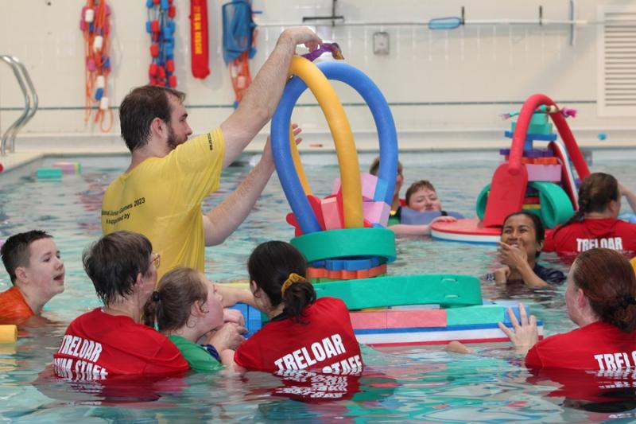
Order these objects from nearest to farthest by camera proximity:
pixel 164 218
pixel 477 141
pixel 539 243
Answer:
pixel 164 218 → pixel 539 243 → pixel 477 141

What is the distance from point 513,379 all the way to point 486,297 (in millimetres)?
3136

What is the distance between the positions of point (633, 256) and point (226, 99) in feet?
49.3

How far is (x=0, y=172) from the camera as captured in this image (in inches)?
752

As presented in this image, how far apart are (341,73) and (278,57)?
1.57 metres

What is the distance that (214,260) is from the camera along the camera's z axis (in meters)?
12.4

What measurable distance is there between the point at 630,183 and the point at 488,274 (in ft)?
28.2

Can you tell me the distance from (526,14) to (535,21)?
48cm

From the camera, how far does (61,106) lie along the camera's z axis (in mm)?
25235

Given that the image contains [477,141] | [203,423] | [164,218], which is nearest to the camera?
[203,423]

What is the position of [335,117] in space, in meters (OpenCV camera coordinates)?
(0.08, -0.46, 8.05)

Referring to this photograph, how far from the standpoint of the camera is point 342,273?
8.06 metres

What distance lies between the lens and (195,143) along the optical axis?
279 inches

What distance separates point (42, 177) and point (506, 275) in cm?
1111

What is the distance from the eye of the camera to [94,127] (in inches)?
997

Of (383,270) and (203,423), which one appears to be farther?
(383,270)

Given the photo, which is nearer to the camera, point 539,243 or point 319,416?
point 319,416

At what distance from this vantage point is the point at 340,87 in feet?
82.3

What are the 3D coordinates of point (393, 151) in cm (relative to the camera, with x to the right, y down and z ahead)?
(39, -31, 867)

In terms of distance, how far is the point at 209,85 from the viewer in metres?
25.4

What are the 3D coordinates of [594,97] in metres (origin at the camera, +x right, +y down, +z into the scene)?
(4.24, -1.76, 25.60)

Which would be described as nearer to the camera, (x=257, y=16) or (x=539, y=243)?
(x=539, y=243)

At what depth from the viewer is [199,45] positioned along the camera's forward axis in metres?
24.8
